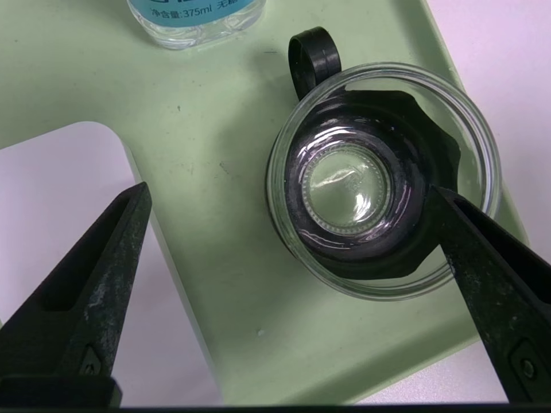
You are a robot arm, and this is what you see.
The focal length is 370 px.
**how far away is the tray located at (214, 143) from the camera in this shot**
163 mm

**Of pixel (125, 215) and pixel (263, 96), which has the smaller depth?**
pixel (125, 215)

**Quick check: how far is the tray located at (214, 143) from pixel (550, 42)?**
170 mm

